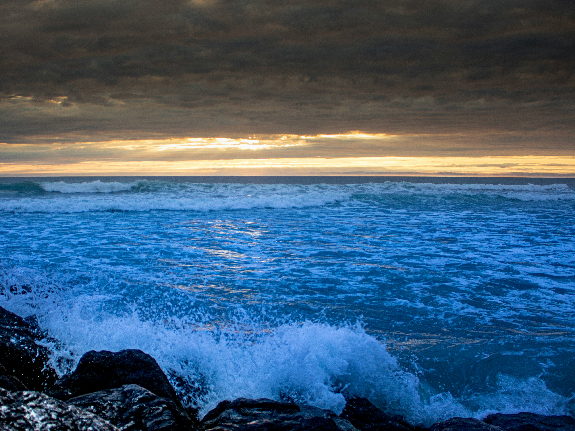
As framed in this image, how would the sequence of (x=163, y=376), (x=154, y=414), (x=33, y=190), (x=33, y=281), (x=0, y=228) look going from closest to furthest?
(x=154, y=414)
(x=163, y=376)
(x=33, y=281)
(x=0, y=228)
(x=33, y=190)

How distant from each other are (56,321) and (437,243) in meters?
10.4

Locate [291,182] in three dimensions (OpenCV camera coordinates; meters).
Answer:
(0.39, -4.88, 61.62)

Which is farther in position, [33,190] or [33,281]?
[33,190]

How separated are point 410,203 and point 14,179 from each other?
6368 cm

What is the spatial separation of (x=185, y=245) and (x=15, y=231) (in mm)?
6607

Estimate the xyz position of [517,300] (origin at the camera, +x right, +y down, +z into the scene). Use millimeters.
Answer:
(3909, 1480, 7373)

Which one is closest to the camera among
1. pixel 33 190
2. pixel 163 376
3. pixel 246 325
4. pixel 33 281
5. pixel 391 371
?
pixel 163 376

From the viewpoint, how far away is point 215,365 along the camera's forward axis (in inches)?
183

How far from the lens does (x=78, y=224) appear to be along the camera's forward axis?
15.3 meters

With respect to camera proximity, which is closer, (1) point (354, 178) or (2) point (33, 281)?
(2) point (33, 281)

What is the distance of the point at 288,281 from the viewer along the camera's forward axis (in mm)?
8178

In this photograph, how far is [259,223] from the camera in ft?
54.5

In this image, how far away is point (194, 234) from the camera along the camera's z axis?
13.5m

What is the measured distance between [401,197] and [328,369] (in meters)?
25.7

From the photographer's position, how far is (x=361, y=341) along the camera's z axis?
5085 millimetres

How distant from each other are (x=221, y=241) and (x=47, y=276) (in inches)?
213

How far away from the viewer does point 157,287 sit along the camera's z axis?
7.49 metres

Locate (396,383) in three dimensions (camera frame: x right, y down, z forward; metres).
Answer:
(1.20, 1.88, 4.63)

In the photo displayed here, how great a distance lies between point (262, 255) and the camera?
34.4 ft

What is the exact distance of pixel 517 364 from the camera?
5094 millimetres

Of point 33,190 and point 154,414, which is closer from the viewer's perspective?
point 154,414

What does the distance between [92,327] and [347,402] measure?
350 cm
